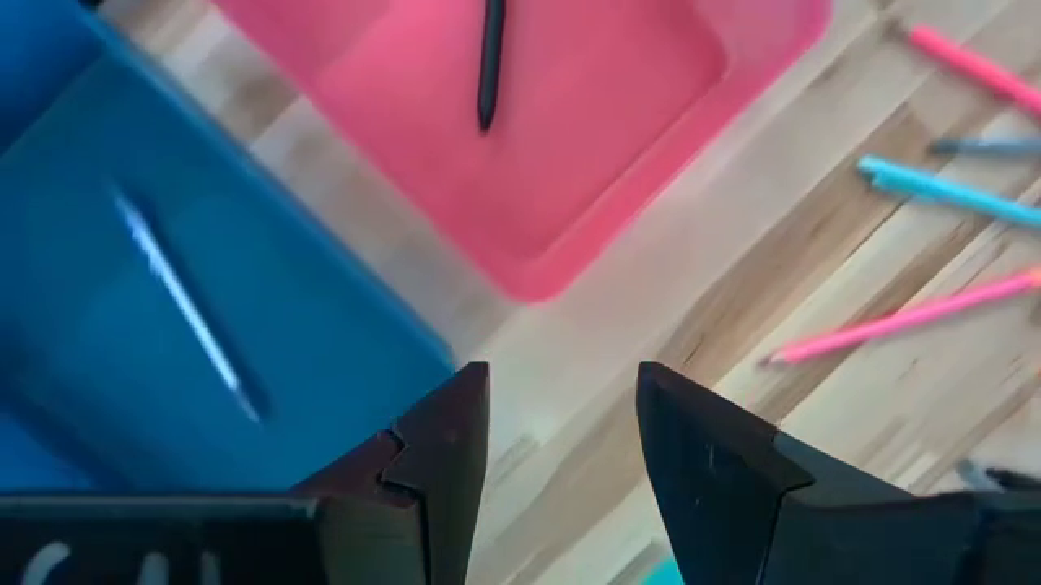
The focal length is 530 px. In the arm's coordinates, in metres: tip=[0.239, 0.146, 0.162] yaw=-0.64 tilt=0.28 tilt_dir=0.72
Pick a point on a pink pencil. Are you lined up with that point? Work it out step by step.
Pink pencil: at (940, 309)
Going straight down, the gripper lands at: (525, 306)
Offset right in the picture ~ 0.239 m
Offset up in the picture ~ -0.004 m
Picture right, in the arm's axes = (cos(yaw), sin(yaw)) = (cos(-0.64), sin(-0.64)) = (0.802, -0.597)
Picture up, in the arm's axes = (-sin(yaw), cos(yaw)) = (0.597, 0.802)
Move = offset right * picture right + offset up * picture up = 0.239 * (0.802, -0.597) + (-0.004) * (0.597, 0.802) = (0.189, -0.146) m
Goal = tip + move = (0.239, 0.146) + (0.189, -0.146) = (0.428, 0.000) m
Length of the move = sqrt(0.189**2 + (-0.146)**2) = 0.239 m
Lined up (within 0.02 m)? 0.239 >= 0.02, so no
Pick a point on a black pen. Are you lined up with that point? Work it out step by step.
Black pen: at (490, 95)
Going straight down, the gripper lands at: (525, 306)
Offset right in the picture ~ -0.017 m
Offset up in the picture ~ 0.110 m
Picture right, in the arm's axes = (cos(yaw), sin(yaw)) = (cos(-0.64), sin(-0.64)) = (0.802, -0.597)
Picture up, in the arm's axes = (-sin(yaw), cos(yaw)) = (0.597, 0.802)
Move = offset right * picture right + offset up * picture up = -0.017 * (0.802, -0.597) + 0.110 * (0.597, 0.802) = (0.052, 0.098) m
Goal = tip + move = (0.239, 0.146) + (0.052, 0.098) = (0.291, 0.244) m
Length of the move = sqrt(0.052**2 + 0.098**2) = 0.111 m
Lined up (within 0.02 m)? 0.111 >= 0.02, so no
